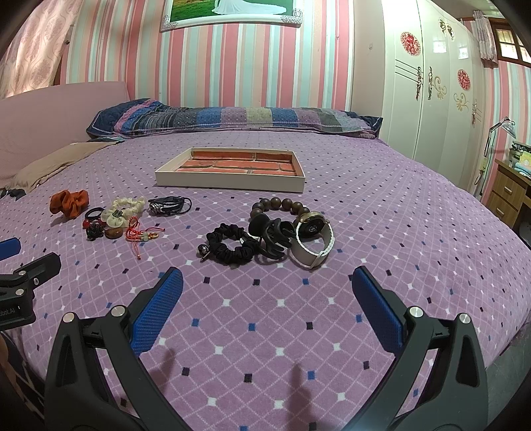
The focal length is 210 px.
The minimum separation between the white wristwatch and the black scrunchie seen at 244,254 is 39 mm.
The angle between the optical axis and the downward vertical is 53 deg.
